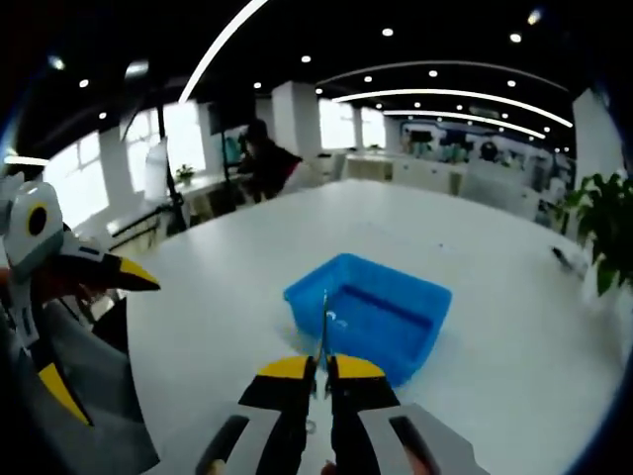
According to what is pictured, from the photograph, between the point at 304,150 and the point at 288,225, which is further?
the point at 304,150

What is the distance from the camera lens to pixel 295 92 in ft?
9.96

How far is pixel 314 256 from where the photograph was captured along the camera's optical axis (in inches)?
16.54

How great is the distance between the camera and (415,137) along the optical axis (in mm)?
4140

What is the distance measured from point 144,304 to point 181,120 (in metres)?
4.33

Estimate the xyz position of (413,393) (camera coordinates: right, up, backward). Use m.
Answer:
(0.097, -0.145, -0.164)

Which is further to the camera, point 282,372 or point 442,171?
point 442,171

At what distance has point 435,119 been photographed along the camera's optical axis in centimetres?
420.6

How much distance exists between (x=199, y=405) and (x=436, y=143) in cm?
587.4

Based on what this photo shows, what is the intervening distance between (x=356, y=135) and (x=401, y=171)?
11.209 ft

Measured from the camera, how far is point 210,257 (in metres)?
0.45

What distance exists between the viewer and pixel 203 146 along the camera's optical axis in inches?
132.65

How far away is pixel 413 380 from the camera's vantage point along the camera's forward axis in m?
0.18

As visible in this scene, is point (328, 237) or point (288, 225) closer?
point (328, 237)

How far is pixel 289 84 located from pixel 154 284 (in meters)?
4.19

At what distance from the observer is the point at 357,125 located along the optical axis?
4.97 metres

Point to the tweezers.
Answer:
[323, 321]

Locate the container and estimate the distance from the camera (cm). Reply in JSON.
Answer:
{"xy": [371, 312], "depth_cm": 27.2}

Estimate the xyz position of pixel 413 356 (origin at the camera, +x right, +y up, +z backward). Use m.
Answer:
(0.108, -0.119, -0.201)
